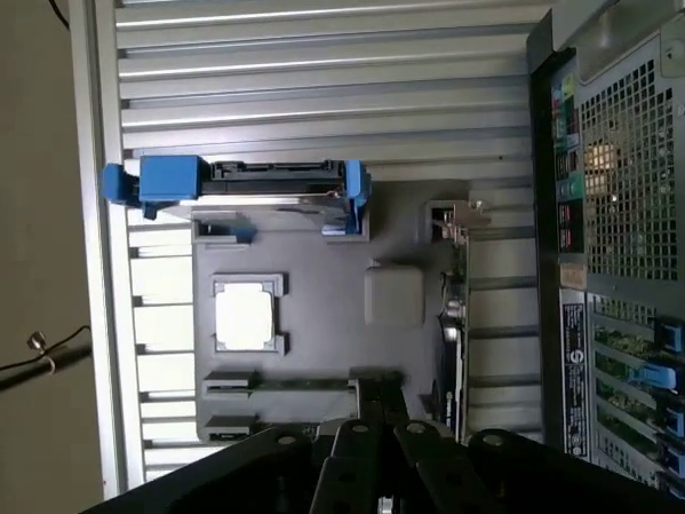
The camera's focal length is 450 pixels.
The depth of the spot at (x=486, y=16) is 35 cm.
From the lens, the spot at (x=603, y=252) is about 28 cm away.
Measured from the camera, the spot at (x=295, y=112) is 36 cm away.
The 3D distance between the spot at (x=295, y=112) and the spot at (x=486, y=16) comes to 17 cm.
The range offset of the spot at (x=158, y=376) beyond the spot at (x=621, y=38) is 12 cm.
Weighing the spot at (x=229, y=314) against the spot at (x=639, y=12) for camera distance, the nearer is the spot at (x=639, y=12).
